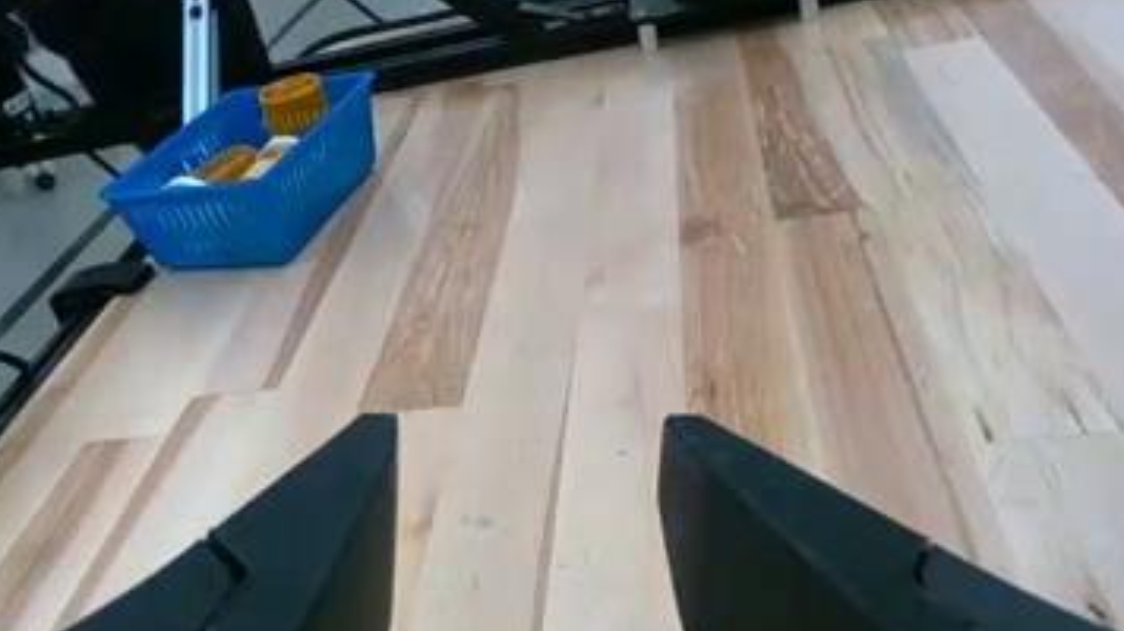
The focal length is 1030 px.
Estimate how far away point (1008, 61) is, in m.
0.559
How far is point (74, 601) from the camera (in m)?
0.371
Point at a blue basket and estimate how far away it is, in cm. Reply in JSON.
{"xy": [232, 225], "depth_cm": 56.1}
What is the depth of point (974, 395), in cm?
34.4
